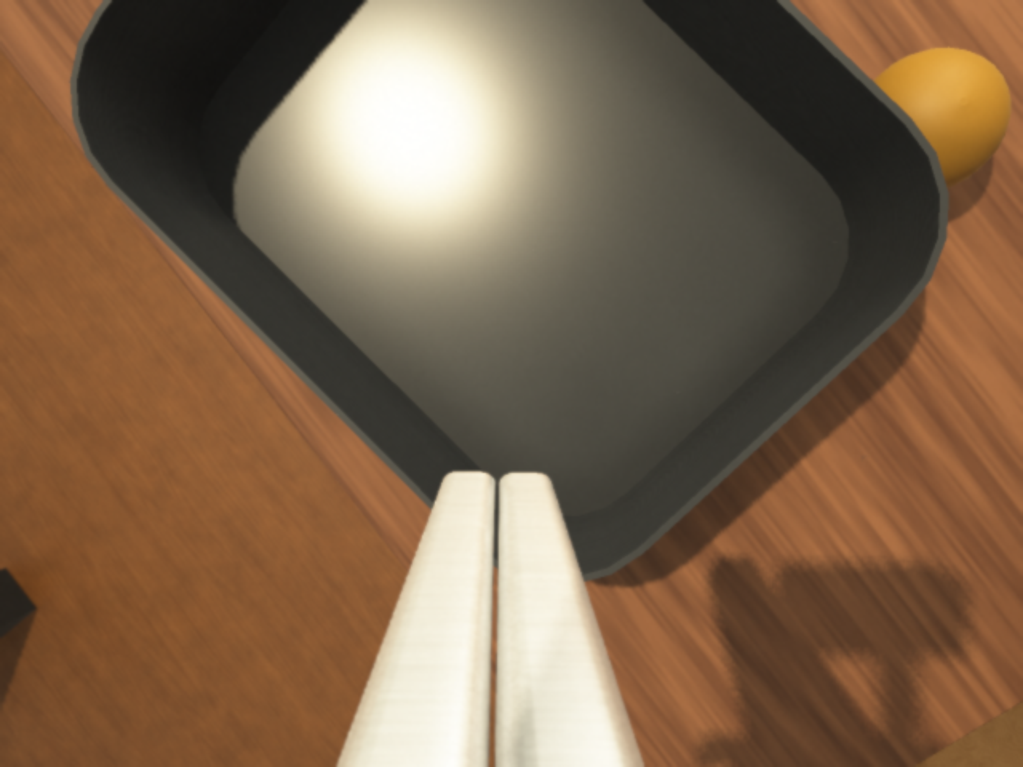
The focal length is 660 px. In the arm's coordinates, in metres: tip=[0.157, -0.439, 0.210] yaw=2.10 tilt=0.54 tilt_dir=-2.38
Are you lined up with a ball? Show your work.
Ball: pixel (951, 106)
Where the gripper would land: (562, 379)
Error right in the image: about 0.146 m
Error up in the image: about 0.113 m
Image right, in the arm's axes = (cos(yaw), sin(yaw)) = (cos(2.10), sin(2.10)) = (-0.505, 0.863)
Image up, in the arm's axes = (-sin(yaw), cos(yaw)) = (-0.863, -0.505)
Move = error right * image right + error up * image up = 0.146 * (-0.505, 0.863) + 0.113 * (-0.863, -0.505) = (-0.171, 0.069) m
Target = tip + move = (0.157, -0.439) + (-0.171, 0.069) = (-0.014, -0.370) m
Distance to move = sqrt((-0.171)^2 + 0.069^2) = 0.184 m
Lined up (within 0.02 m)? 0.184 >= 0.02, so no
